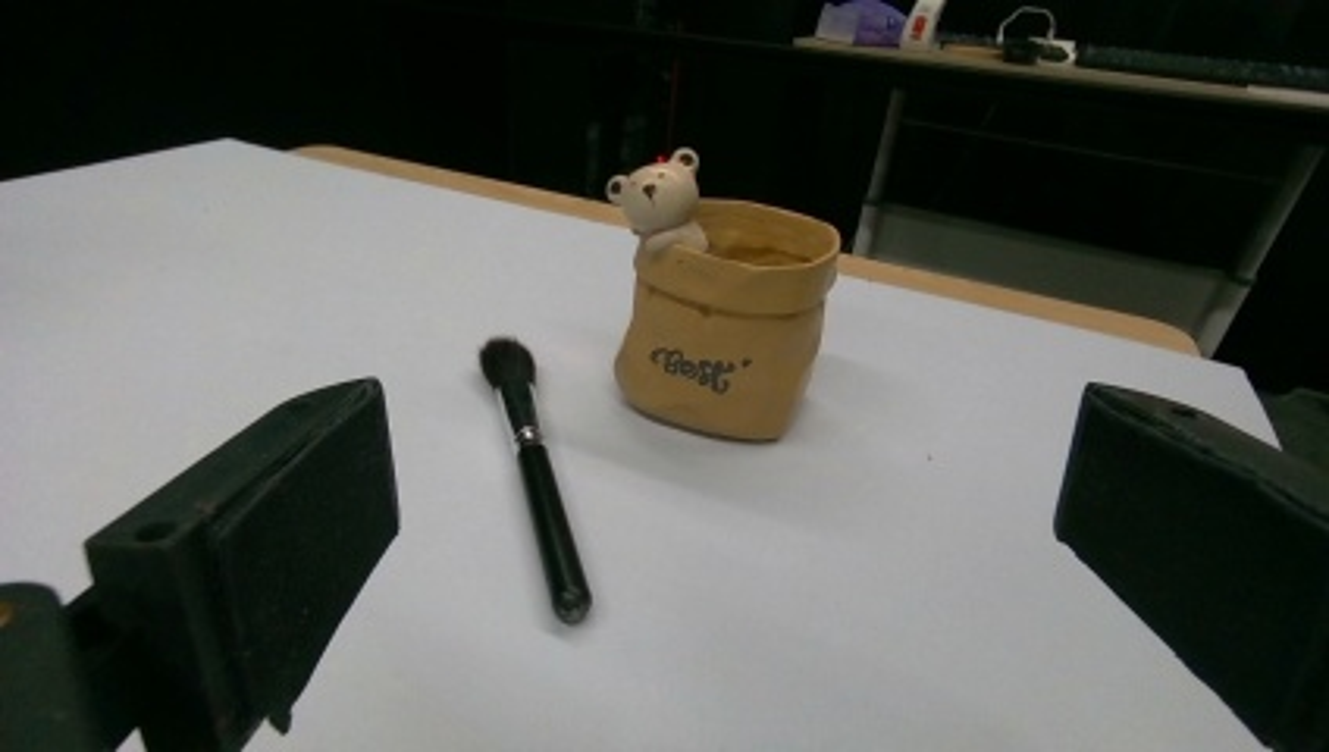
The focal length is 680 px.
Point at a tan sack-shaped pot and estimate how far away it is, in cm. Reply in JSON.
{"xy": [722, 339], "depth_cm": 25.0}
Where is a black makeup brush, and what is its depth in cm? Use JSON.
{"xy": [506, 358], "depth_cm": 29.3}
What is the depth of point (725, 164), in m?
1.810
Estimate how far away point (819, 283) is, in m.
0.244
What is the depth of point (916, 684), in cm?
18.6
